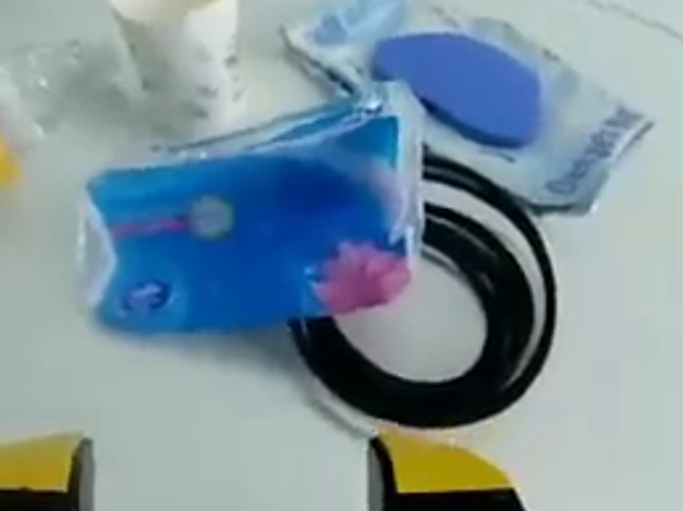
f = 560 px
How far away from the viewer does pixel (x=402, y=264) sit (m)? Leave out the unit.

0.186

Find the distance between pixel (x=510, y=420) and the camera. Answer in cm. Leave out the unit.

19.5

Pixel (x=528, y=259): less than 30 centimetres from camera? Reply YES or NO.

YES

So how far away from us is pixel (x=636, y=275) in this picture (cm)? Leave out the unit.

23.3

